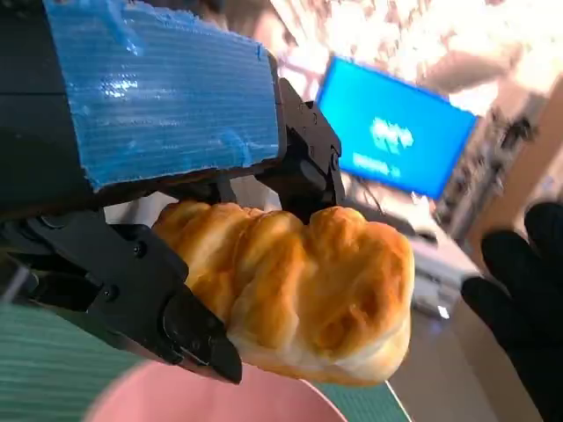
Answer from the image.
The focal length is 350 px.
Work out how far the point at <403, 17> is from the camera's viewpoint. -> 138.3 inches.
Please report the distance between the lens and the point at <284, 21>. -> 135.5 inches.
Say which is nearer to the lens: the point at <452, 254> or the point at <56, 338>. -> The point at <56, 338>.
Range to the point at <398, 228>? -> 46.9 inches.
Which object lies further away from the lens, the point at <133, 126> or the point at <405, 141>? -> The point at <405, 141>.
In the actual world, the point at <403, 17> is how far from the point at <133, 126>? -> 165.1 inches.
